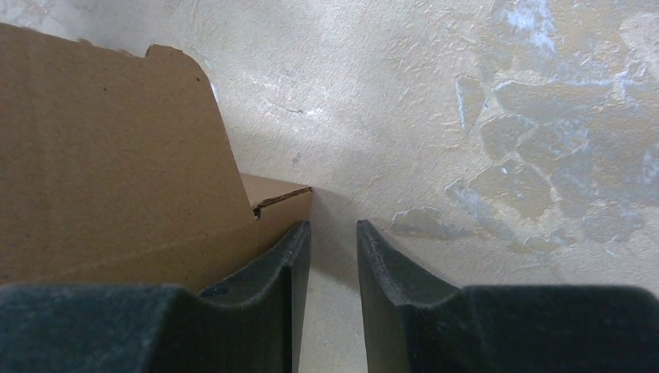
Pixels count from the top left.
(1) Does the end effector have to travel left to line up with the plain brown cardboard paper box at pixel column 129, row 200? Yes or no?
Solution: Yes
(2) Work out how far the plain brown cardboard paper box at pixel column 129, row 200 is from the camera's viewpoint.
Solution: 8.0 cm
